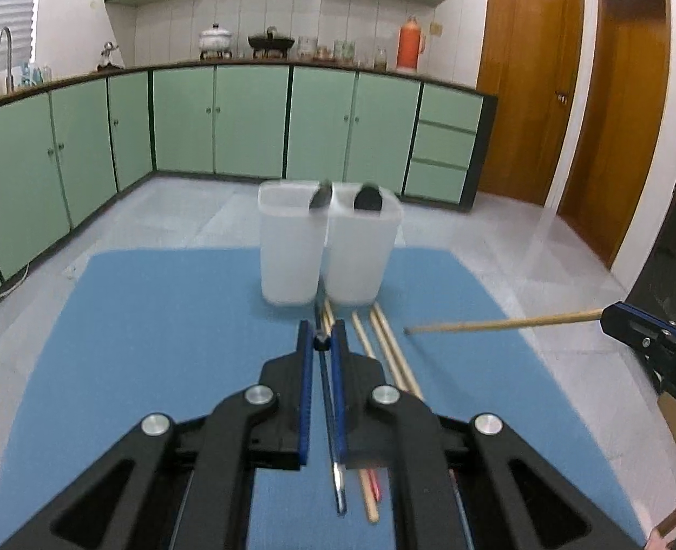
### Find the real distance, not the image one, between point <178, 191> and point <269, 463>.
Approximately 208.4 centimetres

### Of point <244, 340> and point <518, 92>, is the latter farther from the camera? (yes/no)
Yes

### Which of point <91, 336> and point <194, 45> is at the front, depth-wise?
Point <91, 336>

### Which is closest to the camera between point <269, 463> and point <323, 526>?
Point <269, 463>

